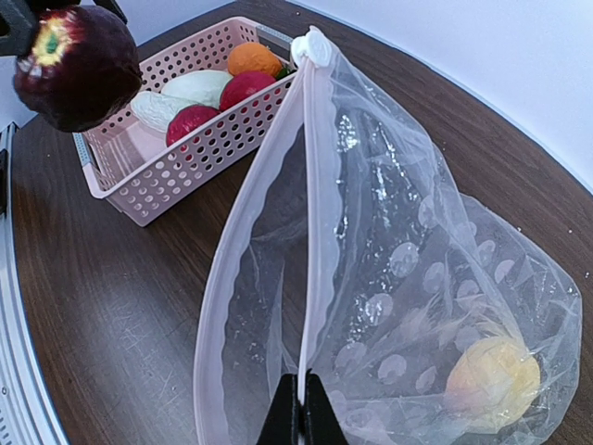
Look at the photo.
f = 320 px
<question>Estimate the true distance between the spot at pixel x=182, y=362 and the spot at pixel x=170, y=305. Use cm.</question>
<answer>That's roughly 5.9 cm.</answer>
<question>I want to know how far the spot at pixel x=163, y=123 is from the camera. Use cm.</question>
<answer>About 36.0 cm from the camera.</answer>
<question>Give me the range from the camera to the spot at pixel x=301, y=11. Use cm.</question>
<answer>The camera is 57.9 cm from the spot at pixel x=301, y=11.</answer>
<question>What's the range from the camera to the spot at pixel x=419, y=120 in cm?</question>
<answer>About 38.8 cm from the camera.</answer>
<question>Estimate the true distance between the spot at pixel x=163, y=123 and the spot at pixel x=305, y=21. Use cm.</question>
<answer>They're about 38.5 cm apart.</answer>
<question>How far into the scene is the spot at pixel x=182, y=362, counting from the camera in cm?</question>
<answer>It's 25.9 cm away.</answer>
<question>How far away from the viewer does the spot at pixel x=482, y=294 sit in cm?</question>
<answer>Around 26.8 cm.</answer>
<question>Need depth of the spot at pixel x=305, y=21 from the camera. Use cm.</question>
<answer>The camera is 55.0 cm from the spot at pixel x=305, y=21.</answer>
